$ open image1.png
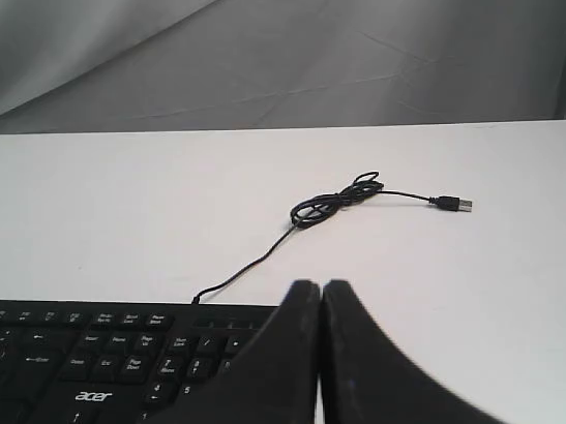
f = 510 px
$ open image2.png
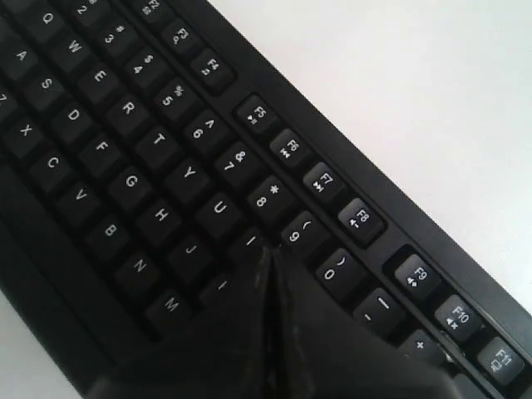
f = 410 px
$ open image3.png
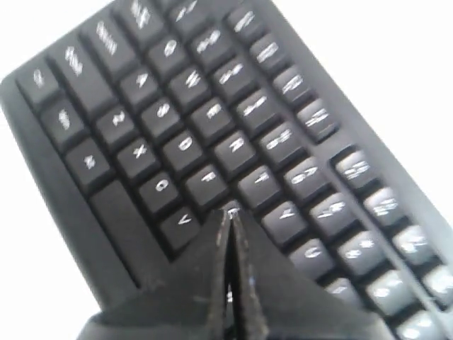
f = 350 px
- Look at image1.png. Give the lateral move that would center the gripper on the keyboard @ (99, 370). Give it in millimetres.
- Left by 136 mm
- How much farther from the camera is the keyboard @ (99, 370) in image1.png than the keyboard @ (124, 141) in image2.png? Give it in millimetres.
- 159 mm
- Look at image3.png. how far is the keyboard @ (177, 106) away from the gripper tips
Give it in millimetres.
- 75 mm
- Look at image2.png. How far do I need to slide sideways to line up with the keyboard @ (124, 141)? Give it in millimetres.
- Left by 58 mm
